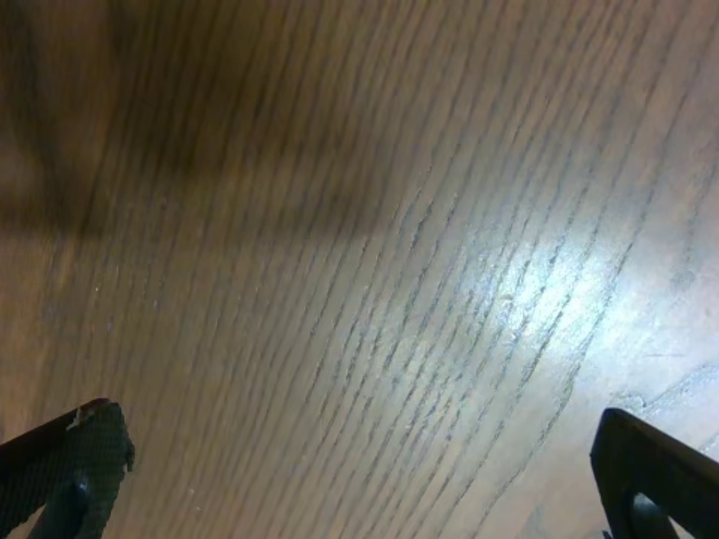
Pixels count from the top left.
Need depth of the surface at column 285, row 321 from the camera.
The camera is 14.6 centimeters from the surface at column 285, row 321.
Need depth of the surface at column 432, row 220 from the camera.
The camera is 14.0 centimeters from the surface at column 432, row 220.
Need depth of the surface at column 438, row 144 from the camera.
The camera is 13.3 centimeters from the surface at column 438, row 144.
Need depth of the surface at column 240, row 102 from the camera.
The camera is 12.3 centimeters from the surface at column 240, row 102.
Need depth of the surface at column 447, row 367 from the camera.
The camera is 15.9 centimeters from the surface at column 447, row 367.
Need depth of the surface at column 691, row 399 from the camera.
The camera is 17.6 centimeters from the surface at column 691, row 399.
